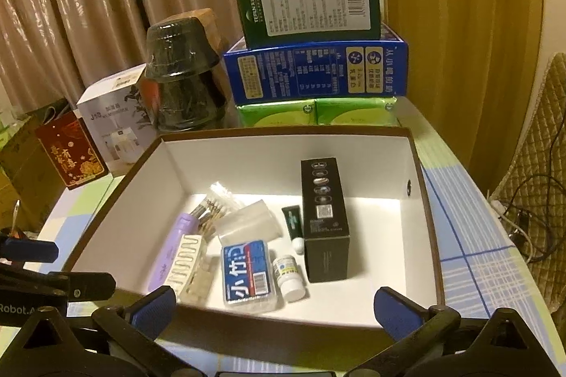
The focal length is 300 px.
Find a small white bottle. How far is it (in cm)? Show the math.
Pixel: (288, 272)
Endpoints: (281, 256), (297, 301)
Span in pixels = √((297 - 281)² + (301 - 256)²) = 48 px
Real span ≈ 5.3 cm
Distance = focal length × real span / span in pixels = 300 × 5.3 / 48 = 33.1 cm
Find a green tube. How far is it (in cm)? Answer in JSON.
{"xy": [292, 219], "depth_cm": 39.3}
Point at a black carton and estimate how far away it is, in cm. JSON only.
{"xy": [323, 219], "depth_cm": 29.5}
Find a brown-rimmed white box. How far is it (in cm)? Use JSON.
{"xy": [418, 244], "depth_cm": 26.7}
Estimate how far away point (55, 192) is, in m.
1.116
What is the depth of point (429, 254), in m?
0.222
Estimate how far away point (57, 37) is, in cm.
102.8
